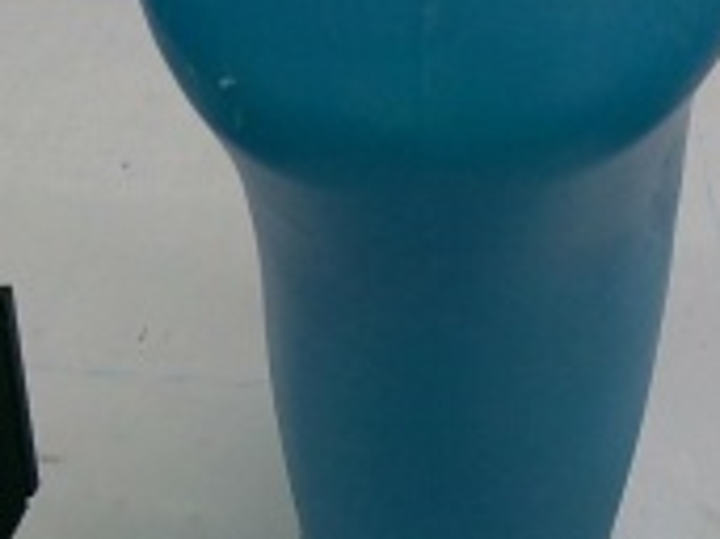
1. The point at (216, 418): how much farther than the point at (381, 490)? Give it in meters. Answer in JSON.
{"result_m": 0.123}
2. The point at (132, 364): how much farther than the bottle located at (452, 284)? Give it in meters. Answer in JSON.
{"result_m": 0.162}
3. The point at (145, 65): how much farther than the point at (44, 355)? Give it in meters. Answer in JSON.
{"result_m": 0.090}
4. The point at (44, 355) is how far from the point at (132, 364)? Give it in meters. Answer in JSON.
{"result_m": 0.025}
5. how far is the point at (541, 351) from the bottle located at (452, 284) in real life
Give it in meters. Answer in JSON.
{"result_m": 0.014}
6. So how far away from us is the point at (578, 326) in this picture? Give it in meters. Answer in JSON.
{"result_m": 0.079}
